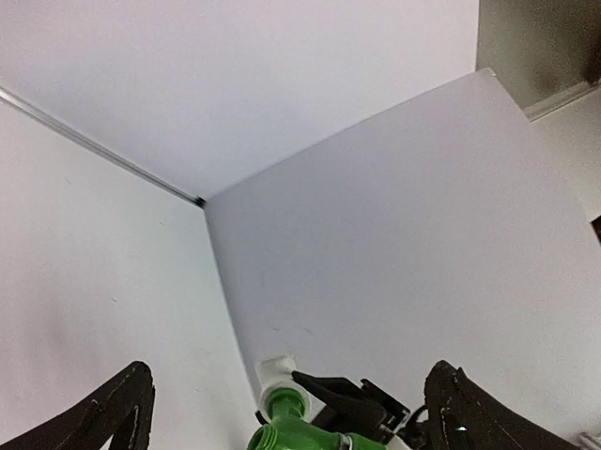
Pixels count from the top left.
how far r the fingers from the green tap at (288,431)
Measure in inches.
3.0 in

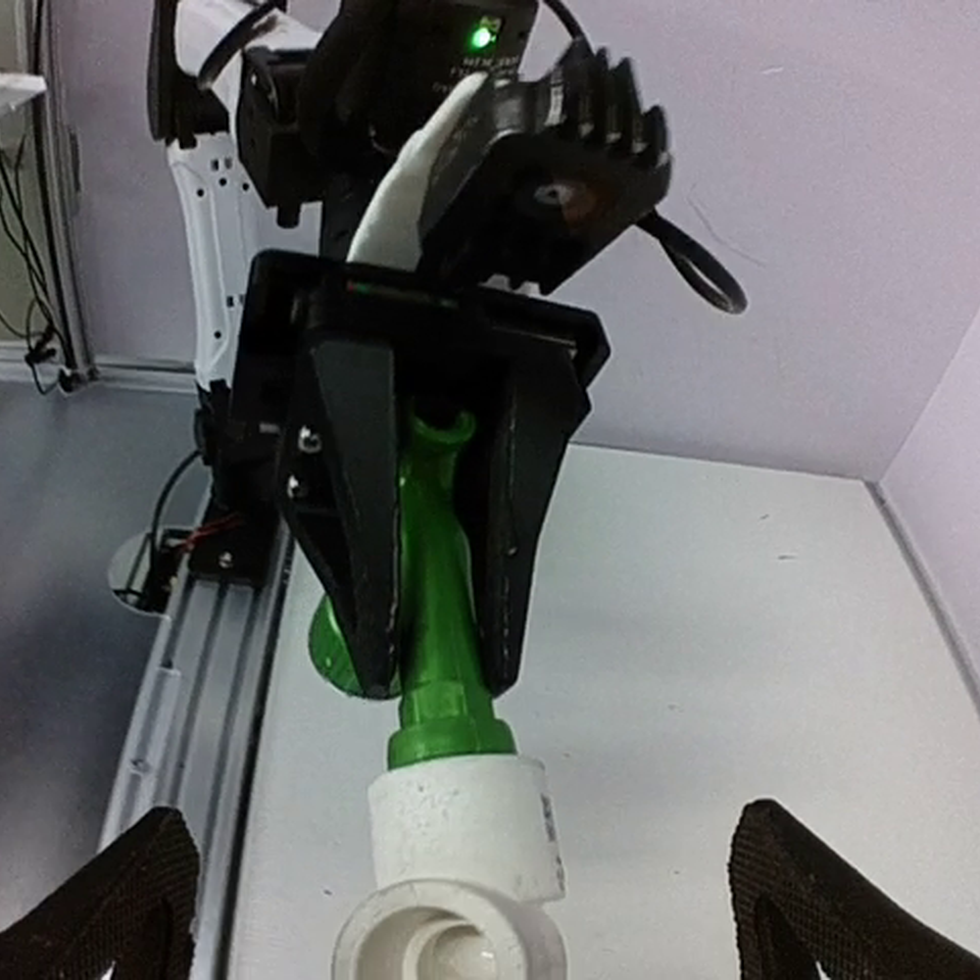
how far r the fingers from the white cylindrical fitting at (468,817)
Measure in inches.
0.8 in

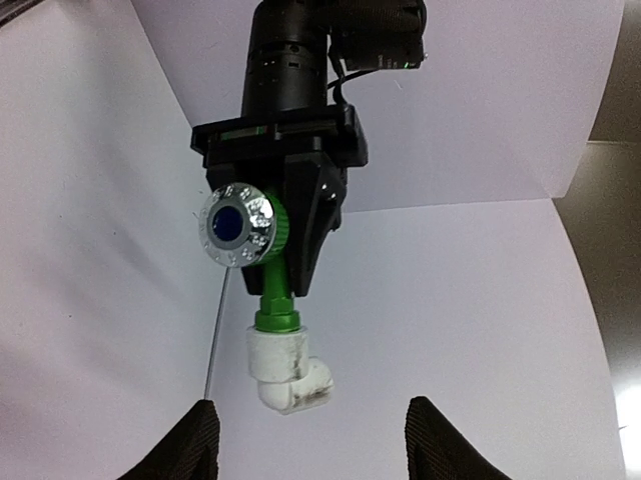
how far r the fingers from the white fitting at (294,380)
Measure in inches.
4.0 in

